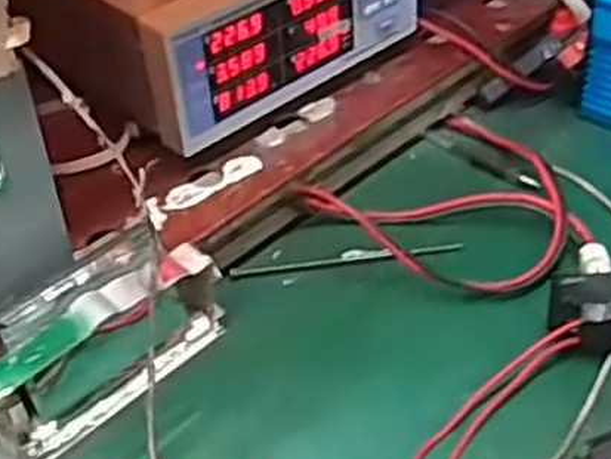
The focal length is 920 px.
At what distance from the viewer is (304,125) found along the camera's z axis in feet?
2.020

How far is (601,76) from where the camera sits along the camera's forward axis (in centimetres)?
67.1

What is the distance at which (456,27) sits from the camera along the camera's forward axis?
66.9cm

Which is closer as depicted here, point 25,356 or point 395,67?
point 25,356

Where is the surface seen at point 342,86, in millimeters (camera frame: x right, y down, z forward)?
(26, -100, 644)

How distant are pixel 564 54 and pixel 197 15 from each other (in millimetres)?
294

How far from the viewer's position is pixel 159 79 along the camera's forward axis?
534 mm

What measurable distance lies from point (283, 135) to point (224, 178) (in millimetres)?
54

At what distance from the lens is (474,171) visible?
653mm

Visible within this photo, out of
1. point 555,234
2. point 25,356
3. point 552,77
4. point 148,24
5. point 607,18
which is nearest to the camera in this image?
point 25,356

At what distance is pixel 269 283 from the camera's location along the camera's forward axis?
0.576 metres

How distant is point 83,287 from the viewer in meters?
0.476

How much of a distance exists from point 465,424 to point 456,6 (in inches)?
14.13

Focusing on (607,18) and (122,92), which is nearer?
(122,92)

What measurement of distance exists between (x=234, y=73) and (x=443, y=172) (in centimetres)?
18.3

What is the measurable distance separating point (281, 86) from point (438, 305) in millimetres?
172

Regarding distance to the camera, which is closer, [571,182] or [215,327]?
[215,327]

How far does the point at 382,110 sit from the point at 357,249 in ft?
0.333

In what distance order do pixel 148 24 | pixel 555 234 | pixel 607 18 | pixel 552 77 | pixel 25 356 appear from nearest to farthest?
pixel 25 356 → pixel 148 24 → pixel 555 234 → pixel 607 18 → pixel 552 77

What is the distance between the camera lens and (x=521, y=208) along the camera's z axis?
0.592 metres

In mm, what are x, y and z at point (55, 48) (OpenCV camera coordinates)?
(-159, -116, 591)

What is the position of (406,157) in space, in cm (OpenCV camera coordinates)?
(7.4, -5.3, 67.5)

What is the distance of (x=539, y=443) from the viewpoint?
0.483 meters
